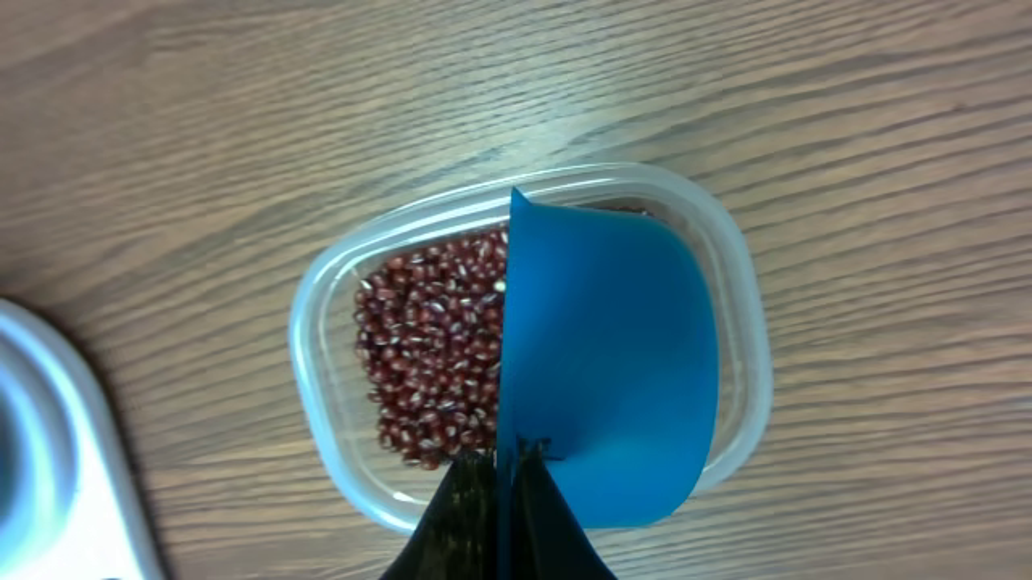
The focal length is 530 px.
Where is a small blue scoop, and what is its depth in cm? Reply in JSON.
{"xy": [610, 360], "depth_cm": 10.2}
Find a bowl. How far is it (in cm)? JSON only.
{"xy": [389, 488], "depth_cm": 19.6}
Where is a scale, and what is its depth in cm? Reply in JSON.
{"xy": [76, 537], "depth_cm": 26.6}
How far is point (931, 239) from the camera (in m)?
0.226
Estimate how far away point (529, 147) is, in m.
0.236
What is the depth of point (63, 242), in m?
0.265
